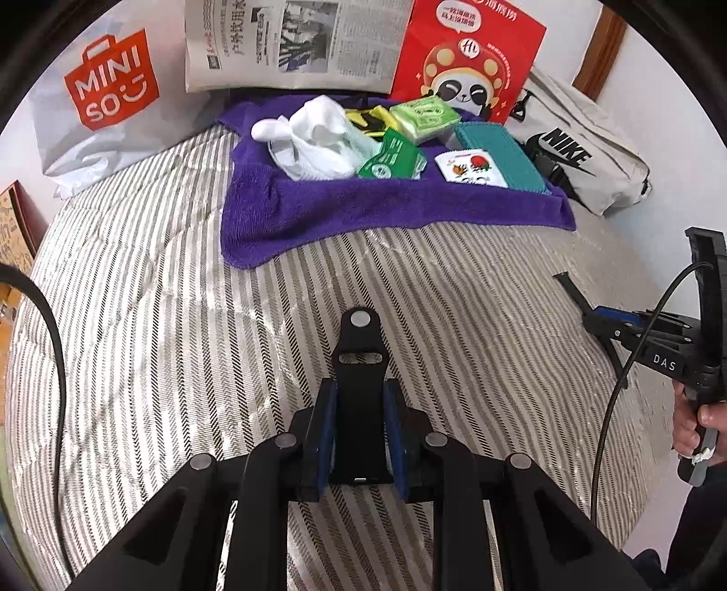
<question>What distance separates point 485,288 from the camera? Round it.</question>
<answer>about 19 cm</answer>
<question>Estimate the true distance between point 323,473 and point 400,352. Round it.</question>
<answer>about 9 cm</answer>
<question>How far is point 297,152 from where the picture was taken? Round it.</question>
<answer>about 18 cm</answer>
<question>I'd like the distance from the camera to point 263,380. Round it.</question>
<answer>about 13 cm</answer>
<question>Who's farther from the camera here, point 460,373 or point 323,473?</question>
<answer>point 460,373</answer>
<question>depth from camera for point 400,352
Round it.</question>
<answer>about 15 cm</answer>
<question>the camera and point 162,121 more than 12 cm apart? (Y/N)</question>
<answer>Y</answer>
